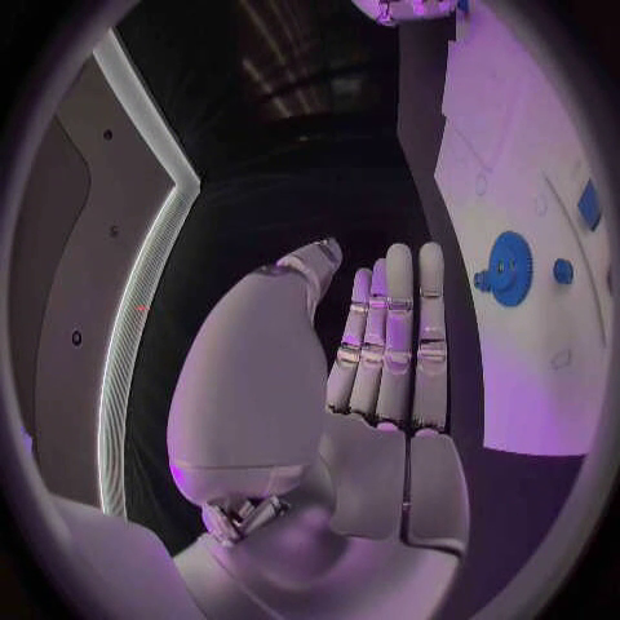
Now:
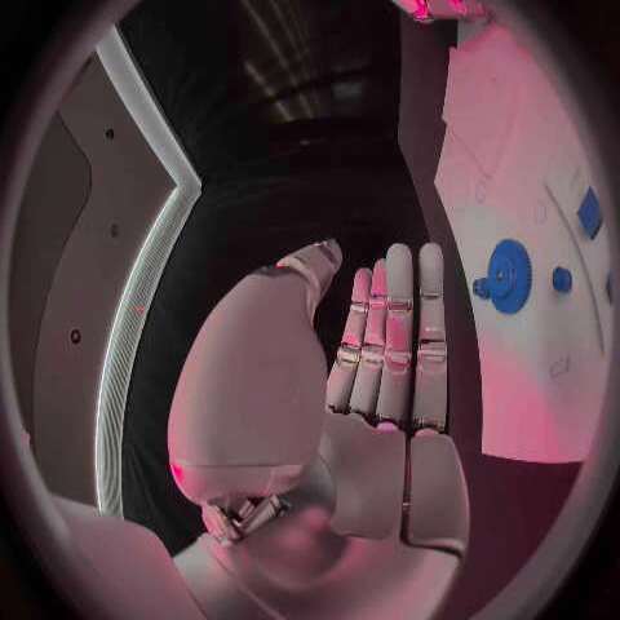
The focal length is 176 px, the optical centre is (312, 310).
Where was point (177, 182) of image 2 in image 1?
[176, 181]
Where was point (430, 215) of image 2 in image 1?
[430, 209]
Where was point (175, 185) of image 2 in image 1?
[173, 184]
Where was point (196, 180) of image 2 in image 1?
[195, 178]
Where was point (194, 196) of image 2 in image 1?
[193, 195]
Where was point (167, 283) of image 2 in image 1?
[167, 283]
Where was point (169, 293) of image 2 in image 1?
[170, 293]
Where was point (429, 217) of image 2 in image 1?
[429, 212]
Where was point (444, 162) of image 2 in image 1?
[444, 156]
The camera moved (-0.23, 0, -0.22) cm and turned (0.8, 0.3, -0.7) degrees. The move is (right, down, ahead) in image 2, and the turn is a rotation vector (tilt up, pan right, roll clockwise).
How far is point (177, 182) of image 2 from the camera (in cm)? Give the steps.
Same point in image 1: (176, 181)
Lens distortion: too large to triangulate
Depth ~ 119.0 cm
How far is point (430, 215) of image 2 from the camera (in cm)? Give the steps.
Same point in image 1: (430, 209)
Lens distortion: too large to triangulate
Depth ~ 37.4 cm
